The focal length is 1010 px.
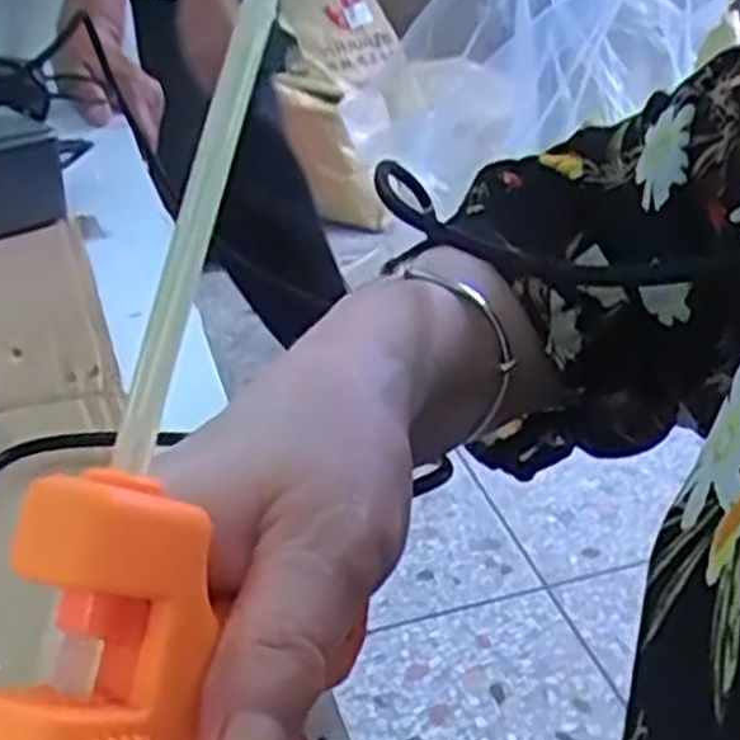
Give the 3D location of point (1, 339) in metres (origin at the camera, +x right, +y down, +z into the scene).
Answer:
(-0.156, -0.013, 0.434)

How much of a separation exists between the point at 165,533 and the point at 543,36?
1.816 metres

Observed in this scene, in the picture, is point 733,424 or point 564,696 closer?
point 733,424

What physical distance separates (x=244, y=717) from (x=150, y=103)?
0.657m

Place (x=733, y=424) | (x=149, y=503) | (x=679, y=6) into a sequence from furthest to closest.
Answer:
(x=679, y=6), (x=733, y=424), (x=149, y=503)

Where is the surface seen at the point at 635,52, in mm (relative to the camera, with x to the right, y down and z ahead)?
(524, -627, 1978)

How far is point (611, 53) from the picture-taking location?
71.80 inches

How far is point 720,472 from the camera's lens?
0.778 feet

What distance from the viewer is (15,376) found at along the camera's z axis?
16.33 inches

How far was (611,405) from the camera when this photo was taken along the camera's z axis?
360mm

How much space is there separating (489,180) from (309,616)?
219mm

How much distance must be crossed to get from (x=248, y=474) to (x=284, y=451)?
0.010 metres

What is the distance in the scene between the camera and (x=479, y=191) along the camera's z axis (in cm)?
38.1

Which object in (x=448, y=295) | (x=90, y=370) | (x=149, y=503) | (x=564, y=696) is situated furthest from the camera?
(x=564, y=696)

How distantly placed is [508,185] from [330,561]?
0.639 ft

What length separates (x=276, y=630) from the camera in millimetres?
195

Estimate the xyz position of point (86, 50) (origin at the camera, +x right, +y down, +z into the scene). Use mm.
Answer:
(-203, -230, 732)

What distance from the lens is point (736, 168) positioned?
0.963ft

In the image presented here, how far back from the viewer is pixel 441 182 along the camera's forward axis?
6.447 ft

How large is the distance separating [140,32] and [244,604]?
844mm

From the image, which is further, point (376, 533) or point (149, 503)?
point (376, 533)

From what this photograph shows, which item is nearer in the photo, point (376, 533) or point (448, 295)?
point (376, 533)

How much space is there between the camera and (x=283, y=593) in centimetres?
20.0
